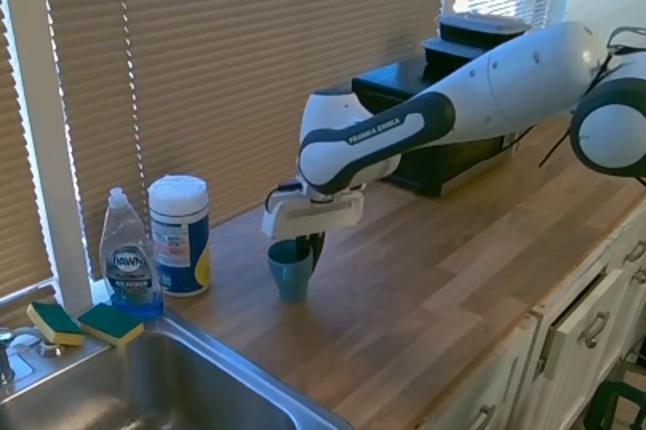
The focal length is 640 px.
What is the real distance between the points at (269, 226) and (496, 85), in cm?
43.9
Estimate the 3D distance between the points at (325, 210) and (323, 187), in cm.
19.2
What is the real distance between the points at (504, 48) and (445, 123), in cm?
11.0
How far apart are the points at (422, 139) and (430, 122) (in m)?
0.026
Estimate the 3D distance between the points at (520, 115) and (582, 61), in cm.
9.1
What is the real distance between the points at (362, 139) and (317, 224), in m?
0.277
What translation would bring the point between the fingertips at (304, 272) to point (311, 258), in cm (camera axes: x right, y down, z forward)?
0.9, -2.7, -2.1
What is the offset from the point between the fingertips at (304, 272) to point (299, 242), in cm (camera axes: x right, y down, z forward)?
-1.4, -5.6, -4.5
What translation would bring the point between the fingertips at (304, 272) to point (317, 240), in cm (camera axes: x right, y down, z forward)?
1.9, -5.9, -4.0
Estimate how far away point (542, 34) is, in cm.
75.2
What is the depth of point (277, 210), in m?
1.088
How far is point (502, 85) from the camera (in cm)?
77.8
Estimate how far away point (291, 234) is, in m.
1.128
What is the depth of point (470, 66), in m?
0.819
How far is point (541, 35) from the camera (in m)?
0.752
